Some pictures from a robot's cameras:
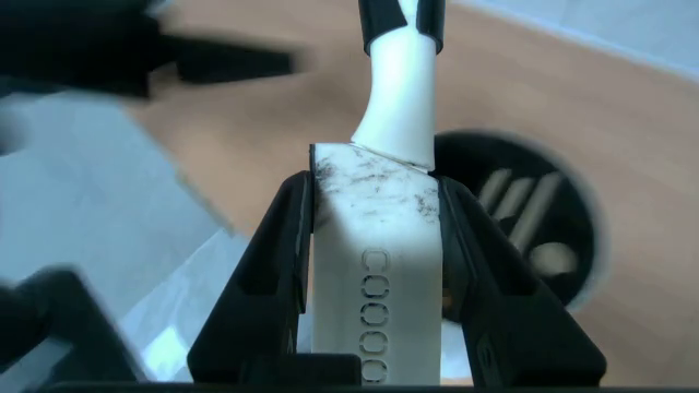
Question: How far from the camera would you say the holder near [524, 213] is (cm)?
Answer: 22 centimetres

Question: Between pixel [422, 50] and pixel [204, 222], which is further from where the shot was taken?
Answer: pixel [204, 222]

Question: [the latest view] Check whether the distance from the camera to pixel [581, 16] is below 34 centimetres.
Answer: no

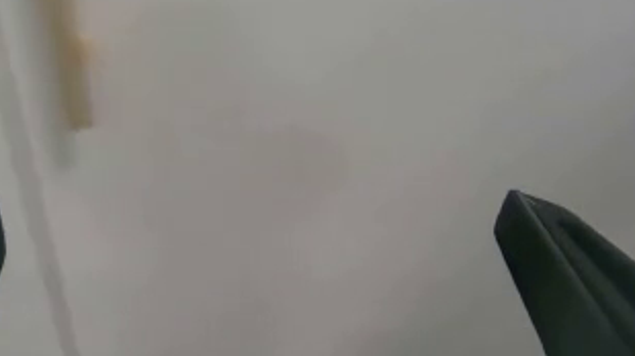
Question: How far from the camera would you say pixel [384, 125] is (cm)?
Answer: 32 centimetres

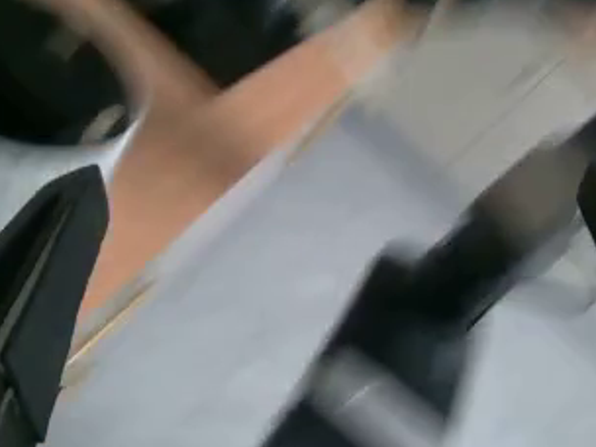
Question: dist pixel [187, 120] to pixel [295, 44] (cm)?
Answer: 33 centimetres

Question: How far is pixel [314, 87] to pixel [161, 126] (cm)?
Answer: 33 centimetres

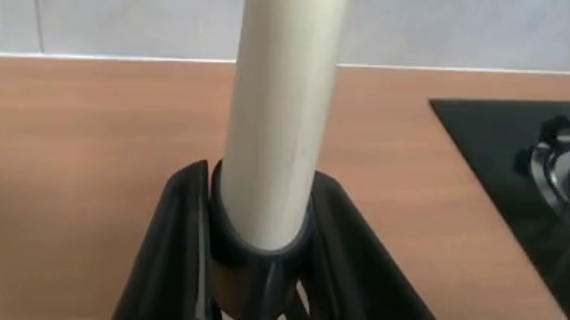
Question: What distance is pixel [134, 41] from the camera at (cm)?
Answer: 62 centimetres

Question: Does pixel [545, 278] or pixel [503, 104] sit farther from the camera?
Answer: pixel [503, 104]

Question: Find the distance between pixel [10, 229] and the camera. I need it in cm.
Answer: 40 centimetres

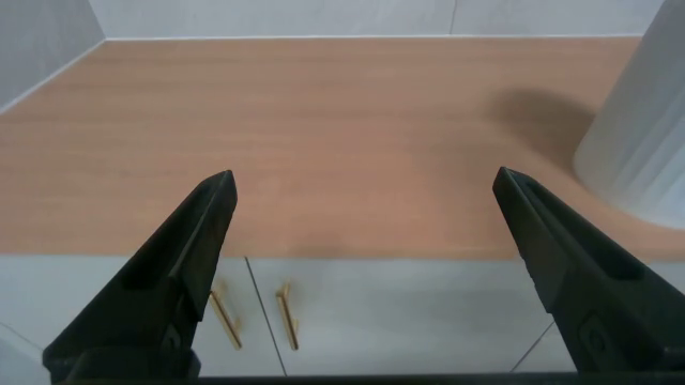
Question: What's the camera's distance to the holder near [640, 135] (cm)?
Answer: 33 centimetres

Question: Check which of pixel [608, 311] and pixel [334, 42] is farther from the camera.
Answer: pixel [334, 42]

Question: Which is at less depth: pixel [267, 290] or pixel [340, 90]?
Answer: pixel [267, 290]

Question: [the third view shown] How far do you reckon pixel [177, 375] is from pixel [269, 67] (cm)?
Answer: 74 centimetres

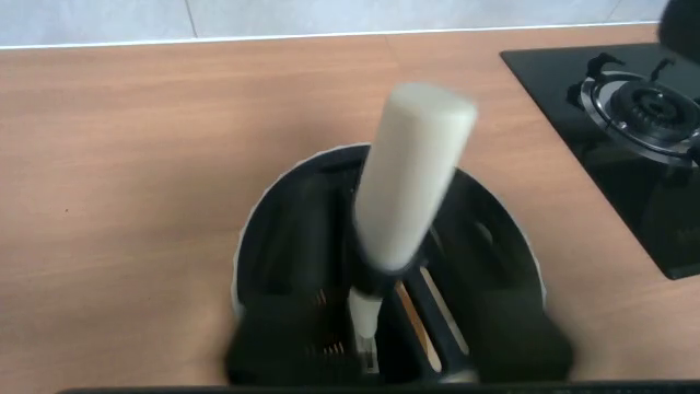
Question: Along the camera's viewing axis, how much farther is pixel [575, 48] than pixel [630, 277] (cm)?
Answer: 25 centimetres

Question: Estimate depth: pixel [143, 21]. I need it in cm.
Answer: 51 centimetres

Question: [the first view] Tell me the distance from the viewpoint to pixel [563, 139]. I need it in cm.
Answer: 47 centimetres

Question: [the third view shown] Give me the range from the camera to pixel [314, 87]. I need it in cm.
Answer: 93 centimetres

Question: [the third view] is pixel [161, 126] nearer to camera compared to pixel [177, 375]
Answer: yes

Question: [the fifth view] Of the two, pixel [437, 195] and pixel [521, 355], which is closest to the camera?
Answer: pixel [437, 195]

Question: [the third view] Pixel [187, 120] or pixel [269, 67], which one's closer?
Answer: pixel [187, 120]

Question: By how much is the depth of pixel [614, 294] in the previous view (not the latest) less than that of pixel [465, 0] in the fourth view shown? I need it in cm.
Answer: 66 centimetres

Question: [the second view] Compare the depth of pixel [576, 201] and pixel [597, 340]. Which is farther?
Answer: pixel [576, 201]

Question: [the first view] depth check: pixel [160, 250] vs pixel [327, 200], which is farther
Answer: pixel [160, 250]

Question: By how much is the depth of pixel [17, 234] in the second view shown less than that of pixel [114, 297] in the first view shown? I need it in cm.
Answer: 91 centimetres

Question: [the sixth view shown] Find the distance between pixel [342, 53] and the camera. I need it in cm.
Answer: 56 centimetres

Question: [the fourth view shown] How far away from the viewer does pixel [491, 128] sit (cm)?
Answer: 73 centimetres

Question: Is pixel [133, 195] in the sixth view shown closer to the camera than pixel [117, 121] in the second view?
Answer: no

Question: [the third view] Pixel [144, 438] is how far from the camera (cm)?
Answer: 123 centimetres

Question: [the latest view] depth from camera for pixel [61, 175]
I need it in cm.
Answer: 37 centimetres

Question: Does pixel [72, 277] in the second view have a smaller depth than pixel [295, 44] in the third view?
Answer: yes

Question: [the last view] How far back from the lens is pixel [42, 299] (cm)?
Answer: 30 centimetres

